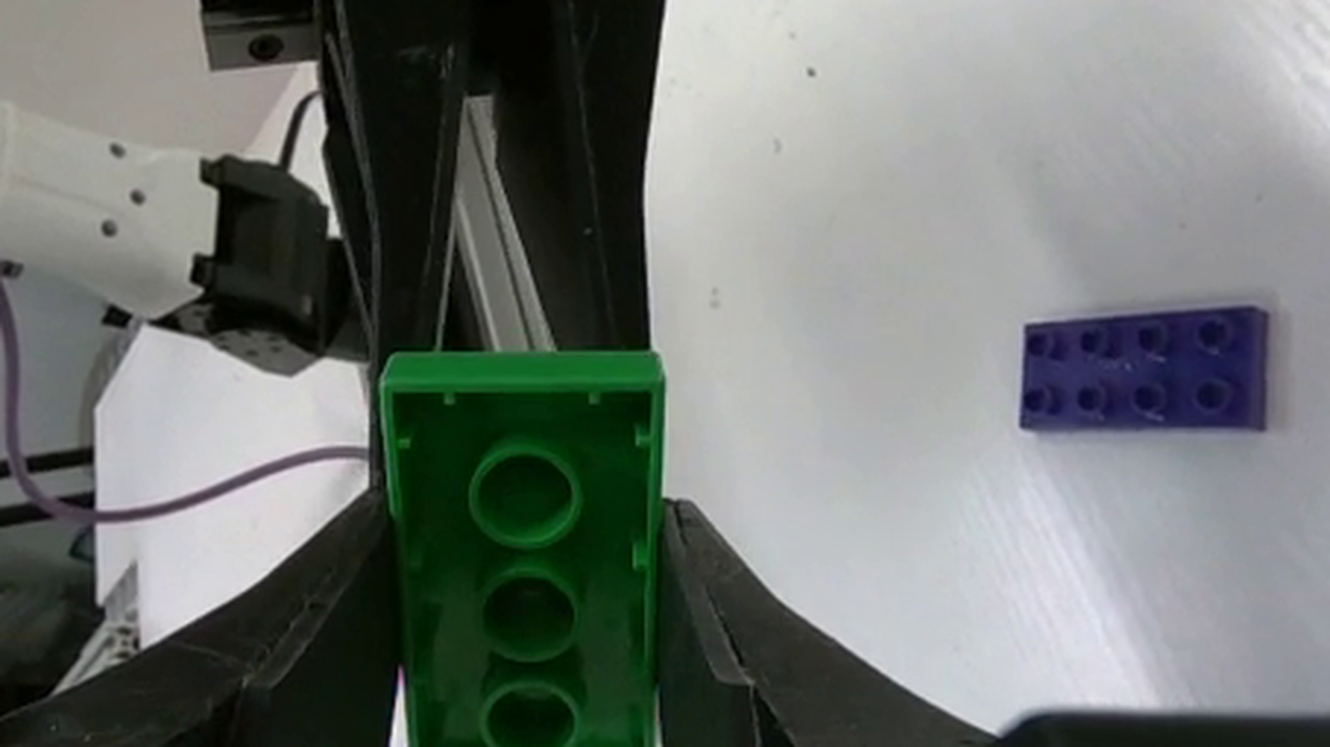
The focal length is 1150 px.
A time-of-flight sensor at the camera times light round trips. Which gives the shorter round trip: the dark green lego @ (x=522, y=452) or the purple lego @ (x=1141, y=367)? Answer: the dark green lego
Would moving the gripper leftward in the image take it from the dark green lego @ (x=522, y=452) toward the purple lego @ (x=1141, y=367)? Answer: no
Assuming they are the same real size, which would fill more of this camera's frame, the dark green lego @ (x=522, y=452) or the purple lego @ (x=1141, y=367)? Answer: the dark green lego
Which side of the image, left or right, is farther from the purple lego @ (x=1141, y=367)? Answer: left
